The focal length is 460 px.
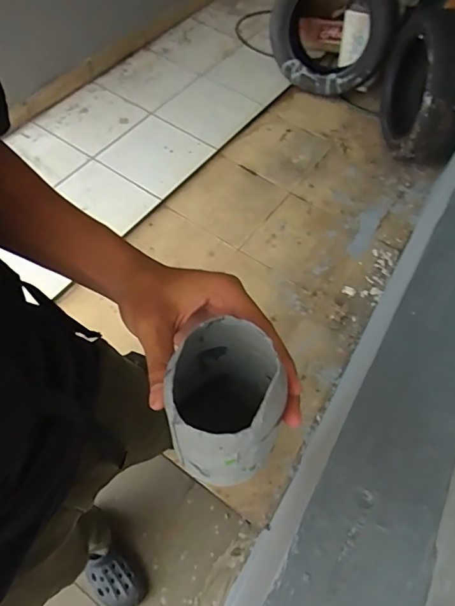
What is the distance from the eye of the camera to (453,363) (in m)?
0.73

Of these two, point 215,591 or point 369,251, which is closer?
point 215,591

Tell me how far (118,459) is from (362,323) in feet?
3.95

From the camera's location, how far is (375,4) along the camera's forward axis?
1.84 m

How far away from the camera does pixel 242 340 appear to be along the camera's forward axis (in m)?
0.31

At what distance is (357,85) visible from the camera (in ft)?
6.42

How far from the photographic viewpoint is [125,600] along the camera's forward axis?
1.15 m

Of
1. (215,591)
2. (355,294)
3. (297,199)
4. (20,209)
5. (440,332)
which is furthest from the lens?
(297,199)

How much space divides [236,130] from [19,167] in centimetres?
163.9

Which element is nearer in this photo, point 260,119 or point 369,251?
point 369,251

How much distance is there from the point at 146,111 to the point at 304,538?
6.185 ft

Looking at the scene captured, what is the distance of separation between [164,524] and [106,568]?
177 millimetres

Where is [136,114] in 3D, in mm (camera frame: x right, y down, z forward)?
(-400, -824, 2027)

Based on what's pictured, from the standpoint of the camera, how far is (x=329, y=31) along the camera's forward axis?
2.10 m

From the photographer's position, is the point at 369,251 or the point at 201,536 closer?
the point at 201,536

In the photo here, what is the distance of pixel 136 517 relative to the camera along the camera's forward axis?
1.28m

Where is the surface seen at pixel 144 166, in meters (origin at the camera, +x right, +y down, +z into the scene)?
(-0.343, -0.568, 1.926)

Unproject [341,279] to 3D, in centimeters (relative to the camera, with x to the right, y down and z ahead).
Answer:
(42.2, -8.6, 170.8)

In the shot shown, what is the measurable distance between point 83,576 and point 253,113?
69.01 inches

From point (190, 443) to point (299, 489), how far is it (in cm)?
118.0

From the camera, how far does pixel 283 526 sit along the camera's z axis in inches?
50.39

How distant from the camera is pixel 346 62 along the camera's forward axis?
2046 millimetres

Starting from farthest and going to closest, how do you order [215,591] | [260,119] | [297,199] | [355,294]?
[260,119], [297,199], [355,294], [215,591]
